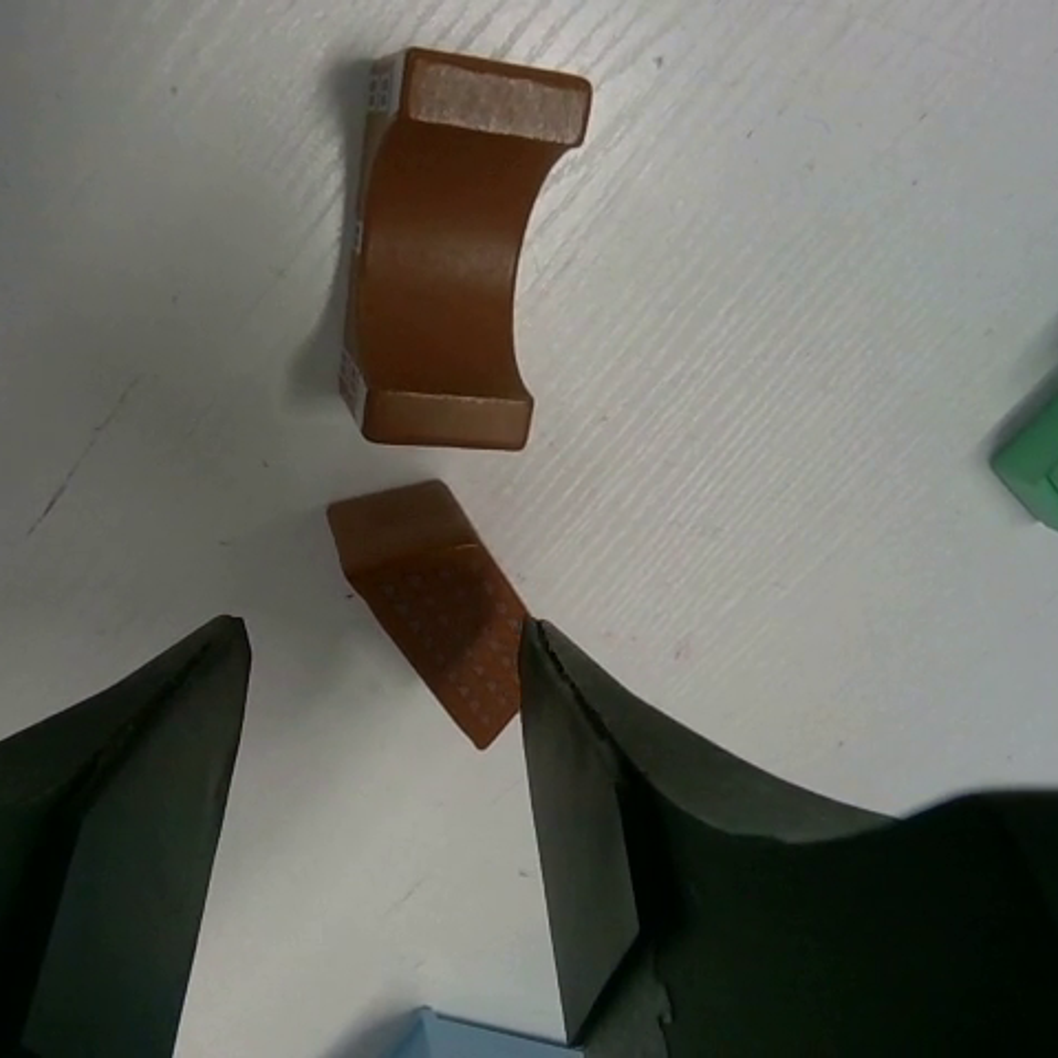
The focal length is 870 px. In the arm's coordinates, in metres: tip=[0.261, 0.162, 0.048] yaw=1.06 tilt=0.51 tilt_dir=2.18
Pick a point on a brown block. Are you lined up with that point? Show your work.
Brown block: at (413, 556)
Where the gripper would land: (371, 615)
Error right in the picture ≈ 0.008 m
Error up in the picture ≈ 0.010 m
Picture right, in the arm's axes = (cos(yaw), sin(yaw)) = (cos(1.06), sin(1.06)) = (0.489, 0.872)
Picture up, in the arm's axes = (-sin(yaw), cos(yaw)) = (-0.872, 0.489)
Move = error right × picture right + error up × picture up = 0.008 × (0.489, 0.872) + 0.010 × (-0.872, 0.489) = (-0.005, 0.012) m
Goal = tip + move = (0.261, 0.162) + (-0.005, 0.012) = (0.256, 0.174) m
Distance to move = √((-0.005)² + 0.012²) = 0.013 m
Lined up (within 0.02 m)? 0.013 < 0.02, so yes
